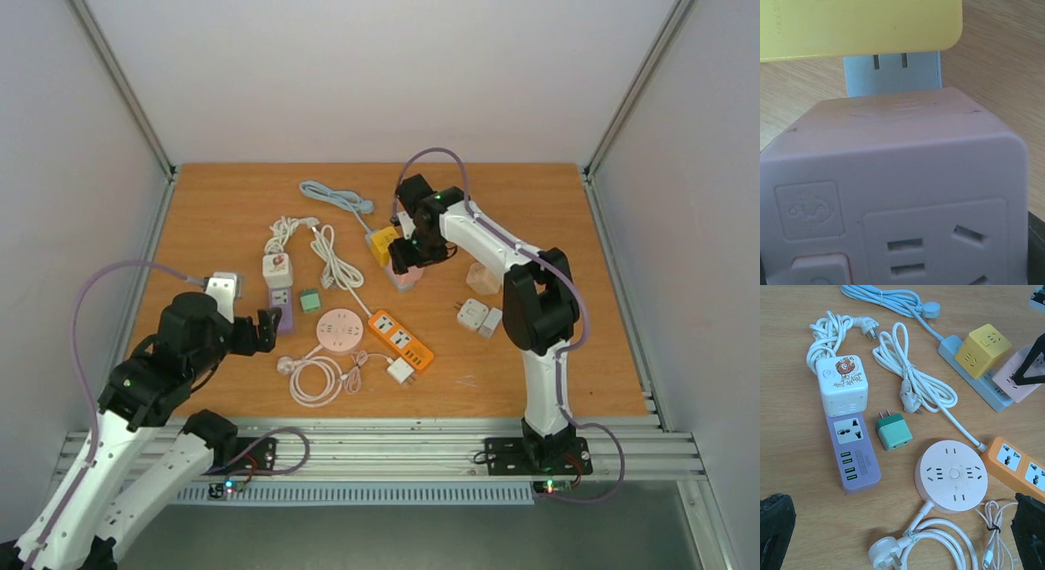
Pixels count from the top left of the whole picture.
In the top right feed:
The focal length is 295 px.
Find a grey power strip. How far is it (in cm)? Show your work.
Pixel: (893, 74)
Edges: (845, 77), (941, 69)
Apparent size = sqrt((941 - 845)**2 + (77 - 69)**2) = 96 px
Real size ~ 4.4 cm
Depth = focal length * real size / apparent size = 295 * 4.4 / 96 = 13.5 cm
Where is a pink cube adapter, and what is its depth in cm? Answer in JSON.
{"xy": [886, 181], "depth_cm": 5.9}
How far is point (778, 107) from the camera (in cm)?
17.4
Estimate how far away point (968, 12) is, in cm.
14.6
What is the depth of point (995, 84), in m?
0.152
